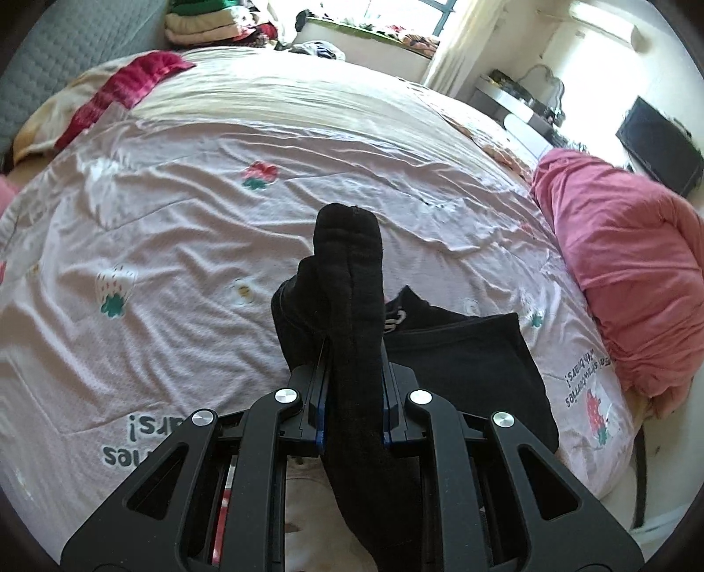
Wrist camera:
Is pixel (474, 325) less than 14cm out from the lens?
no

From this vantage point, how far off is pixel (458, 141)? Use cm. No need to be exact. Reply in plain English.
Roughly 79cm.

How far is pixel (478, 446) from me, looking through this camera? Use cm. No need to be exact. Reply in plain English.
Roughly 6cm from the viewpoint.

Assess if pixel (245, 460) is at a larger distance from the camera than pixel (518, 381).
no

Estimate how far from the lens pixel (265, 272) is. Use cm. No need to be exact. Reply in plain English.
29cm from the camera.

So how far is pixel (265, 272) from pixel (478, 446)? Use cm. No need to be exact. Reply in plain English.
roughly 27cm

